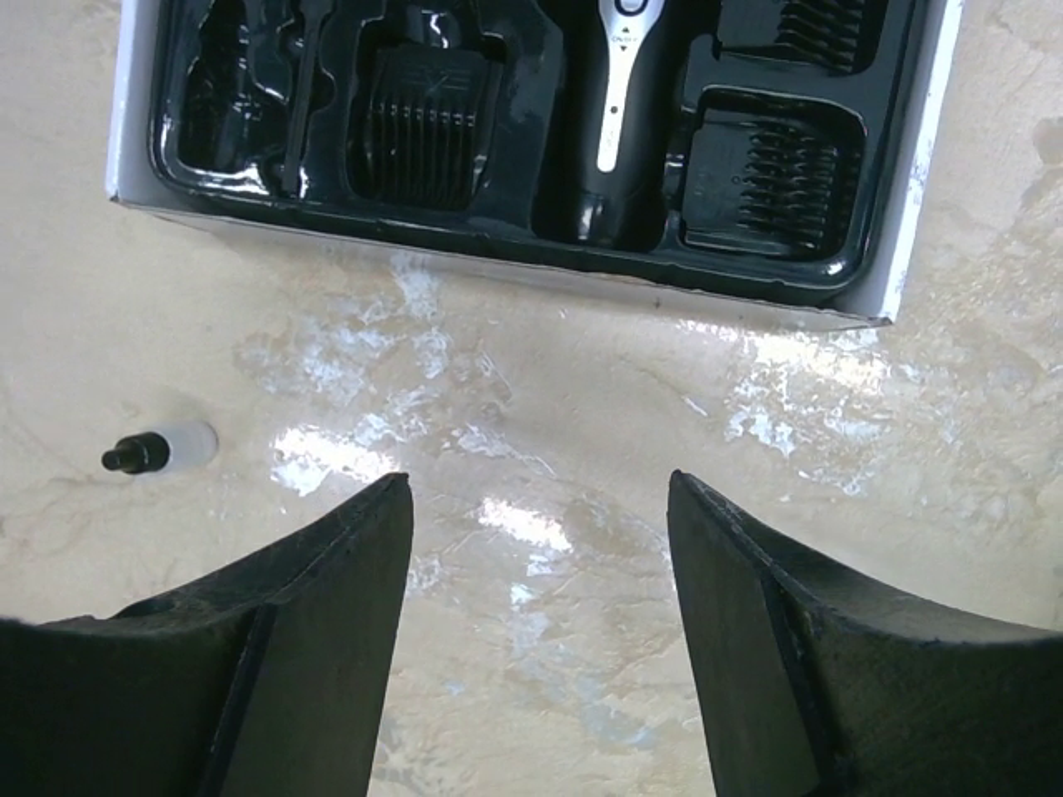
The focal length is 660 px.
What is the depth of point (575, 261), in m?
0.219
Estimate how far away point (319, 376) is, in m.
0.289
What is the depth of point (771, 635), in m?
0.082
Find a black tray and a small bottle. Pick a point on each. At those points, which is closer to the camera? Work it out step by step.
Black tray: pixel (776, 117), depth ≈ 22.2 cm
Small bottle: pixel (186, 444), depth ≈ 27.6 cm
Comparison: 22.2 < 27.6
Closer: black tray
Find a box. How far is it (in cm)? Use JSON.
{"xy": [869, 303], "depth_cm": 21.1}
